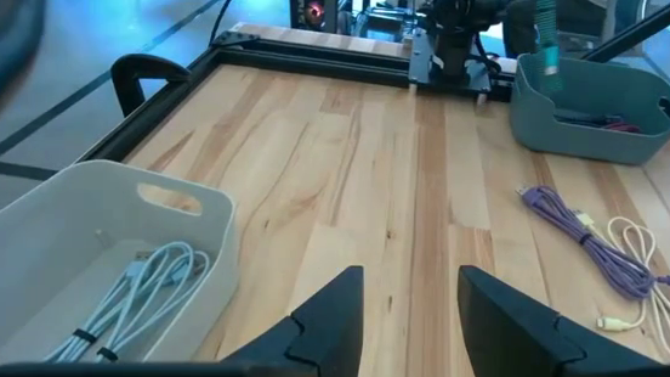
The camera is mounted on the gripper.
the white bin at (108, 269) left-right offset from the gripper axis (centimeters; use signs: + is right): -24
jaw tips to the white bin at (108, 269) forward along the gripper's pointing direction (centimeters): 19
